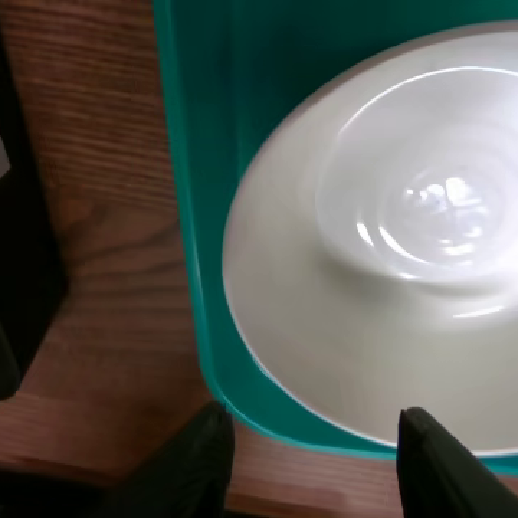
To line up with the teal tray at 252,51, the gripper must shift left.
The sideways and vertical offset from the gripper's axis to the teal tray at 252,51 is 1.7 centimetres to the left and 6.7 centimetres up.
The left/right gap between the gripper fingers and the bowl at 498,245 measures 5.6 centimetres to the right.
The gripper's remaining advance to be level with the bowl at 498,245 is 5.8 centimetres.
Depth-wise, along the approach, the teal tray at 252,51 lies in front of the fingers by 7.1 centimetres.
